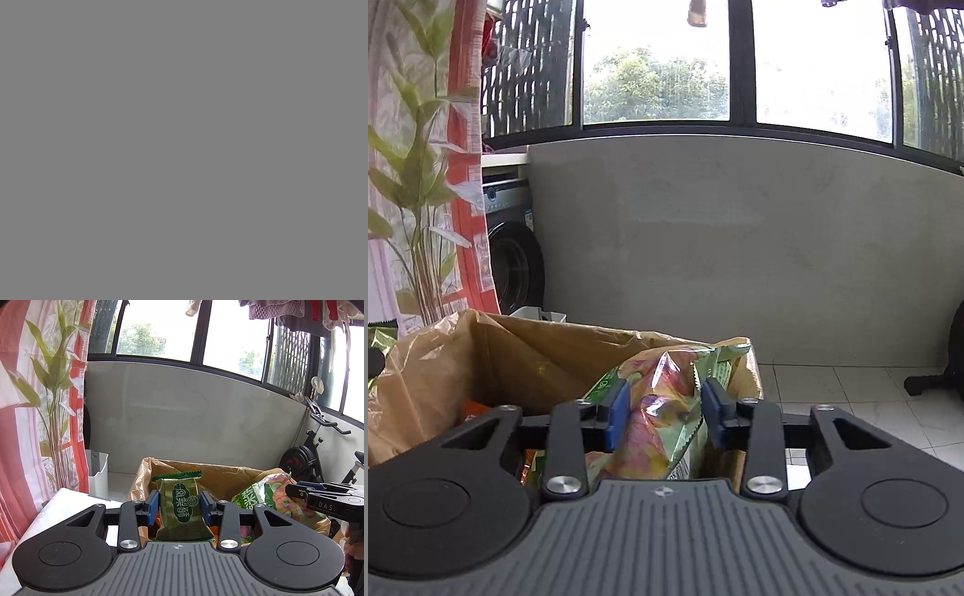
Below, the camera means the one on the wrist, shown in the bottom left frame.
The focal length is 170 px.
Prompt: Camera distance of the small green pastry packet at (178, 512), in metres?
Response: 0.126

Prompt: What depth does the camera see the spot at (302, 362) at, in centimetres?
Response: 153.6

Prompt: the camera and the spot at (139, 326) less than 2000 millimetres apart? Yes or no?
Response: Yes.

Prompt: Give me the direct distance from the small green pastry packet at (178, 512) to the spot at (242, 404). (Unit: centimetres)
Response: 153.7

